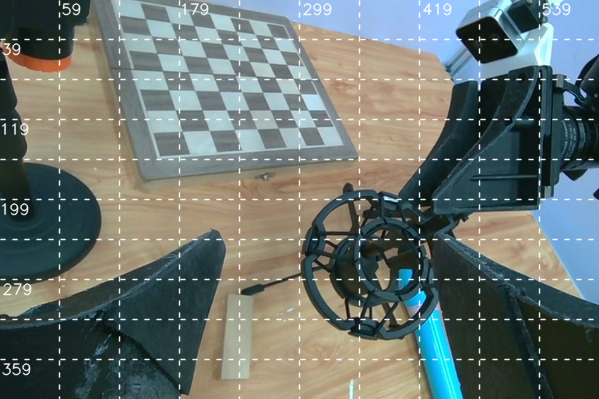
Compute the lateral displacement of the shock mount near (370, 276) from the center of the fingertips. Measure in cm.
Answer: 2.6 centimetres right
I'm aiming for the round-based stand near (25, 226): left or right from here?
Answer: left
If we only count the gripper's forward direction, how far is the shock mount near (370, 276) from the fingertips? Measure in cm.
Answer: 2.3 centimetres
